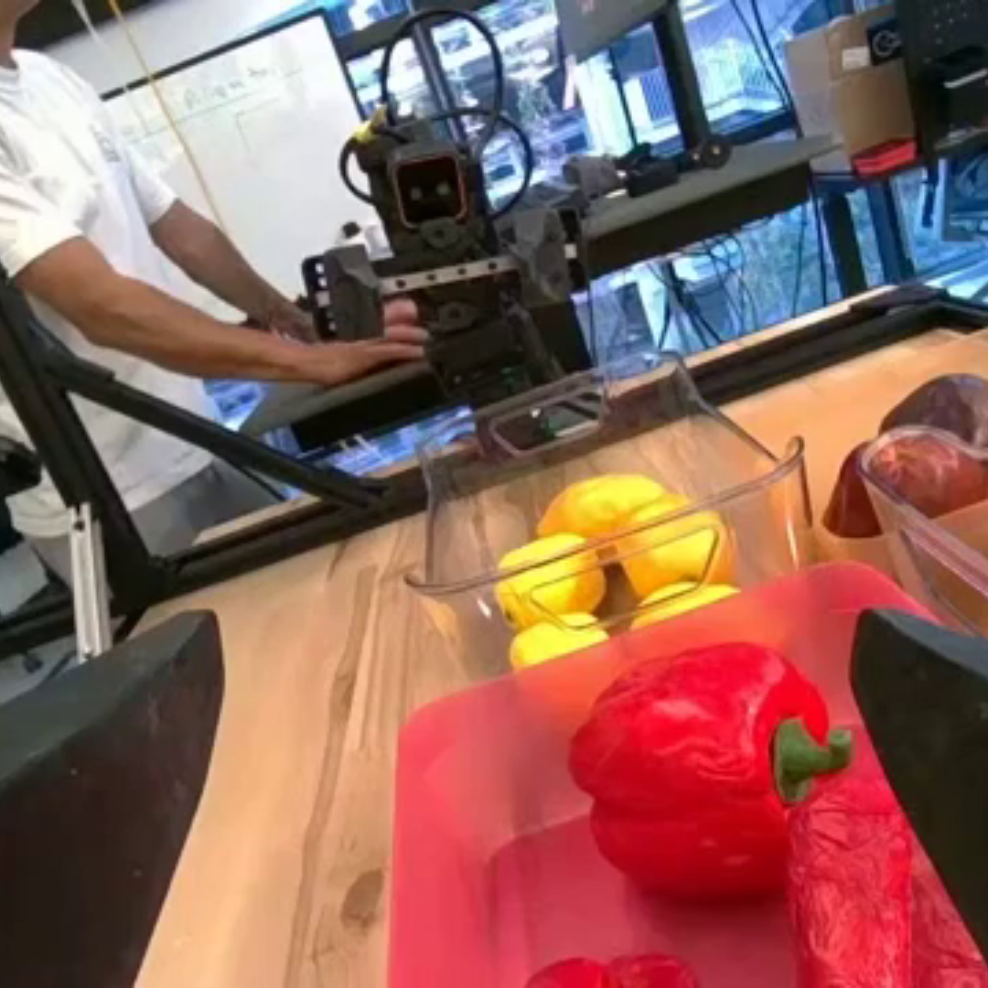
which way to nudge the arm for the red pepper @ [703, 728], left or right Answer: Right.
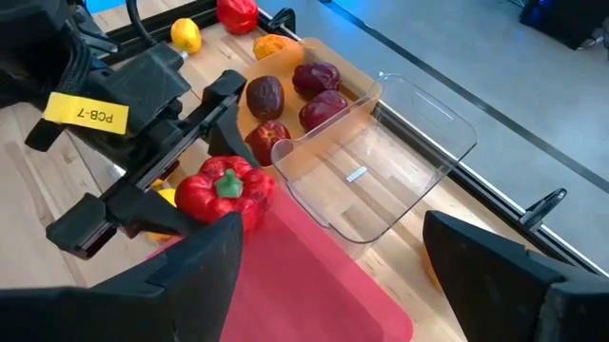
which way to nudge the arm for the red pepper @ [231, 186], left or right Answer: Left.
